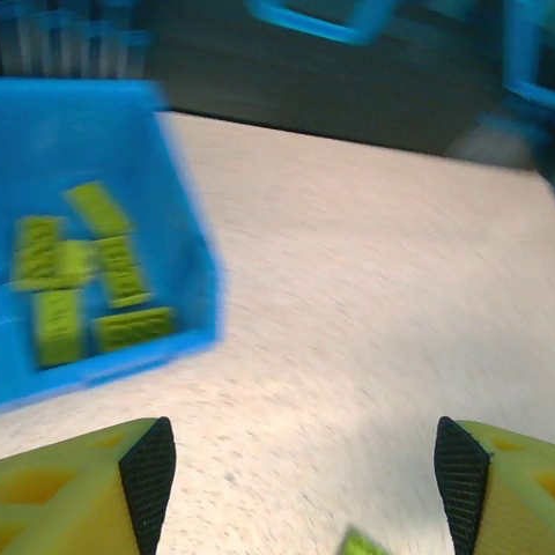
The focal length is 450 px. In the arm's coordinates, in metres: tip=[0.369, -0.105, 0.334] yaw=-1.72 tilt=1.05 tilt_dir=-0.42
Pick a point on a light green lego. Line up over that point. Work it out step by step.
Light green lego: pixel (91, 201)
Spot straight below the gripper: (135, 507)
Offset right in the picture ≈ -0.090 m
Offset up in the picture ≈ 0.265 m
Picture right, in the arm's axes = (cos(yaw), sin(yaw)) = (cos(-1.72), sin(-1.72)) = (-0.149, -0.989)
Picture up, in the arm's axes = (-sin(yaw), cos(yaw)) = (0.989, -0.149)
Move = offset right * picture right + offset up * picture up = -0.090 * (-0.149, -0.989) + 0.265 * (0.989, -0.149) = (0.275, 0.050) m
Goal = tip + move = (0.369, -0.105) + (0.275, 0.050) = (0.644, -0.055) m
Length of the move = sqrt(0.275^2 + 0.050^2) = 0.280 m
Already lined up (within 0.02 m)? 0.280 >= 0.02, so no
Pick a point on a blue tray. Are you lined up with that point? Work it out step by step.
Blue tray: pixel (14, 141)
Spot straight below the gripper: (135, 507)
Offset right in the picture ≈ -0.158 m
Offset up in the picture ≈ 0.276 m
Picture right, in the arm's axes = (cos(yaw), sin(yaw)) = (cos(-1.72), sin(-1.72)) = (-0.149, -0.989)
Picture up, in the arm's axes = (-sin(yaw), cos(yaw)) = (0.989, -0.149)
Move = offset right * picture right + offset up * picture up = -0.158 * (-0.149, -0.989) + 0.276 * (0.989, -0.149) = (0.297, 0.115) m
Goal = tip + move = (0.369, -0.105) + (0.297, 0.115) = (0.666, 0.010) m
Length of the move = sqrt(0.297^2 + 0.115^2) = 0.318 m
Lined up (within 0.02 m)? 0.318 >= 0.02, so no
